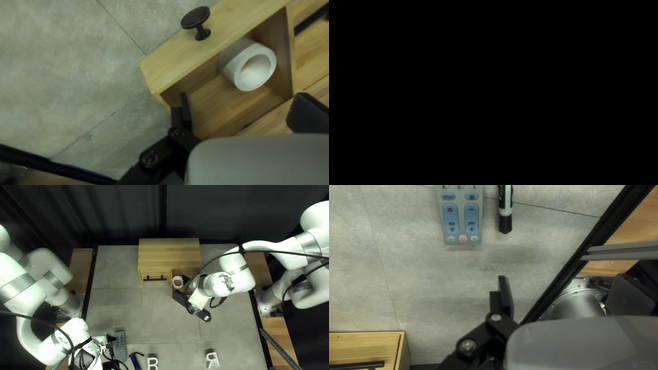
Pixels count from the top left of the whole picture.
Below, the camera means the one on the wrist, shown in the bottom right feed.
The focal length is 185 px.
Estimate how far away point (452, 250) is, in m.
0.27
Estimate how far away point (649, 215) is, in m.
0.26
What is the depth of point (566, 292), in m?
0.40
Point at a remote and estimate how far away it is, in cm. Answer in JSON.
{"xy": [461, 215], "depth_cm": 20.2}
